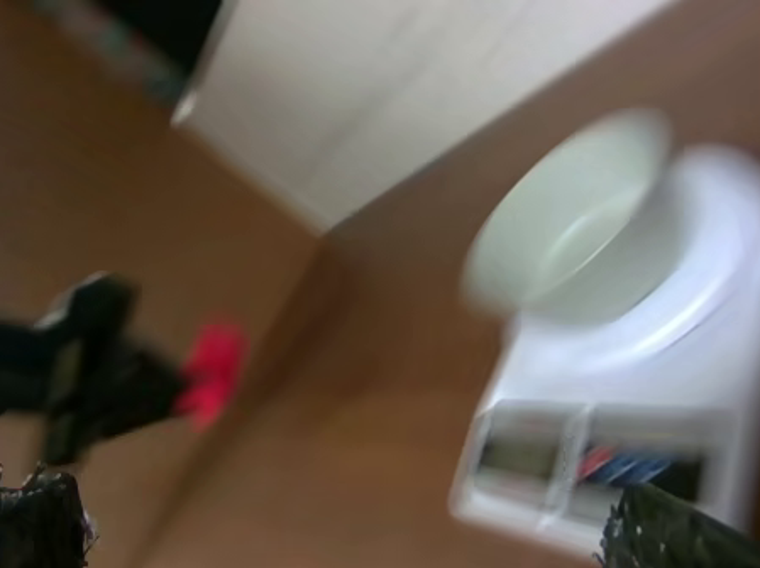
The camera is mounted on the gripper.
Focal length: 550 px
gap fingertips the scale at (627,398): 8.3 inches.
